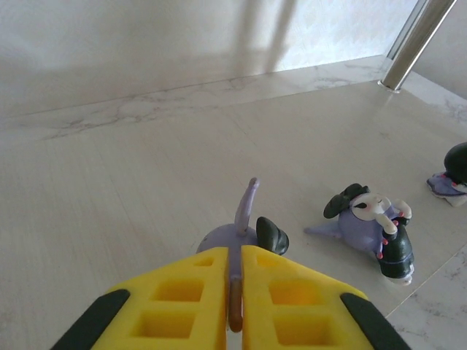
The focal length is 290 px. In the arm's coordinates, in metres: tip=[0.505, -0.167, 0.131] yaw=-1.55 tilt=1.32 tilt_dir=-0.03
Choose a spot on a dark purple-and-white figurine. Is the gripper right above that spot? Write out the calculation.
Dark purple-and-white figurine: pixel (370, 224)
Going straight down, the gripper lands at: (214, 320)
Gap right in the image ≈ 0.080 m
Gap up in the image ≈ 0.046 m
Image right, in the arm's axes = (cos(yaw), sin(yaw)) = (cos(-1.55), sin(-1.55)) = (0.021, -1.000)
Image up, in the arm's axes = (-sin(yaw), cos(yaw)) = (1.000, 0.021)
Move = gap right · image right + gap up · image up = 0.080 · (0.021, -1.000) + 0.046 · (1.000, 0.021) = (0.048, -0.079) m
New position = tip + move = (0.505, -0.167) + (0.048, -0.079) = (0.553, -0.246) m
Length of the move = √(0.048² + (-0.079)²) = 0.092 m
Lined up (within 0.02 m)? 0.092 ≥ 0.02, so no
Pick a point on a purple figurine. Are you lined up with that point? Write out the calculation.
Purple figurine: pixel (236, 235)
Going straight down, the gripper lands at: (214, 320)
Gap right in the image ≈ 0.001 m
Gap up in the image ≈ 0.016 m
Image right, in the arm's axes = (cos(yaw), sin(yaw)) = (cos(-1.55), sin(-1.55)) = (0.021, -1.000)
Image up, in the arm's axes = (-sin(yaw), cos(yaw)) = (1.000, 0.021)
Move = gap right · image right + gap up · image up = 0.001 · (0.021, -1.000) + 0.016 · (1.000, 0.021) = (0.016, -0.001) m
New position = tip + move = (0.505, -0.167) + (0.016, -0.001) = (0.521, -0.168) m
Length of the move = √(0.016² + (-0.001)²) = 0.016 m
Lined up (within 0.02 m)? 0.016 < 0.02, so yes
